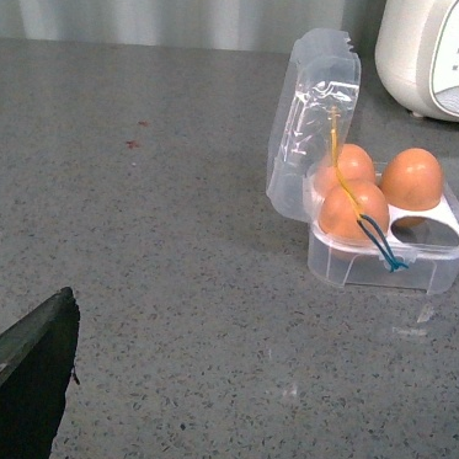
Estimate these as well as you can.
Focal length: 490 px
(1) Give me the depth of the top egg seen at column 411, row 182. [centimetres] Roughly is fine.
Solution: About 32 centimetres
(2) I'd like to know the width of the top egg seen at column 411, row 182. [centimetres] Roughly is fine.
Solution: About 4 centimetres
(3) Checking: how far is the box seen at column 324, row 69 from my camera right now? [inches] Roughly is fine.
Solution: About 10 inches
